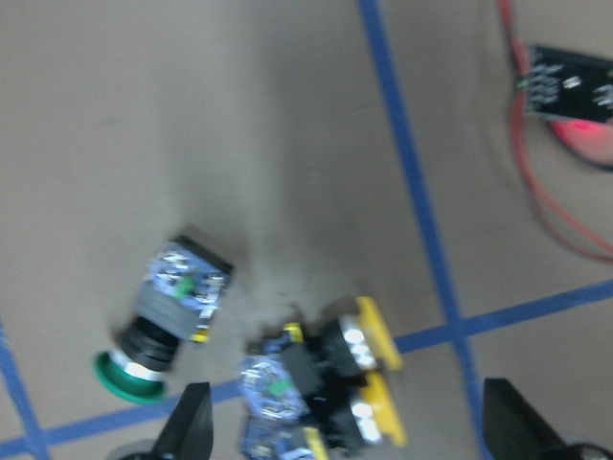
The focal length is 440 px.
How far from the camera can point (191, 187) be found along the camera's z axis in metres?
0.236

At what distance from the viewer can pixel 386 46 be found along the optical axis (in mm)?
233

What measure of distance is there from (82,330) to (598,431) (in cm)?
29.6

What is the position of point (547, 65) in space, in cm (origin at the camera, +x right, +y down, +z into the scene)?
(11.8, -8.2, 22.0)

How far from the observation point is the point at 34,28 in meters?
0.226

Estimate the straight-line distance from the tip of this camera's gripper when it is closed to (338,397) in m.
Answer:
0.076

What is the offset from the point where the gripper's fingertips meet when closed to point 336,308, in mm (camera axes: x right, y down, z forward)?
(3, -15, 86)

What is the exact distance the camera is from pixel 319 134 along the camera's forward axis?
0.236 m

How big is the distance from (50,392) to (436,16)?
0.950ft

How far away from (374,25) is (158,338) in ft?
0.636

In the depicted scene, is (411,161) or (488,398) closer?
(488,398)

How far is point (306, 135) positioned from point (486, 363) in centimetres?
16.2

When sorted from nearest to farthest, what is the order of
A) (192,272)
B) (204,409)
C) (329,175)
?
(204,409) → (192,272) → (329,175)

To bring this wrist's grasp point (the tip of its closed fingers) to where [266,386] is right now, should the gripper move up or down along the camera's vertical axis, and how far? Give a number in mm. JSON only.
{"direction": "down", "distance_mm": 20}

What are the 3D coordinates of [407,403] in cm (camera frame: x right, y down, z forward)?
(5.6, 9.8, 25.3)

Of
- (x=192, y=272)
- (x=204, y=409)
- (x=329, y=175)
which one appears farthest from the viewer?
(x=329, y=175)

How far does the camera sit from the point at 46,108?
23.0 cm

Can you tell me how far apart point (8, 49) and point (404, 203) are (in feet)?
0.725

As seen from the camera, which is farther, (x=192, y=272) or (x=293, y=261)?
(x=293, y=261)

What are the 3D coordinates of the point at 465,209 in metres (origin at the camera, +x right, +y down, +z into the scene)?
(0.085, -0.012, 0.243)

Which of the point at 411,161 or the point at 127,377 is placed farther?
the point at 411,161

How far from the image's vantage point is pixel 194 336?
8.56 inches

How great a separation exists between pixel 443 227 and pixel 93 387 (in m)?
0.211

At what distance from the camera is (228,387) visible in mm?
249

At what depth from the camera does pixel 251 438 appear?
226mm

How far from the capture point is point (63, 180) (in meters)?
0.233

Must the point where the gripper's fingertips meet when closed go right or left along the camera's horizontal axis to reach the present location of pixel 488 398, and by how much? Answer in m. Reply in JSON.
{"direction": "right", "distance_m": 0.044}
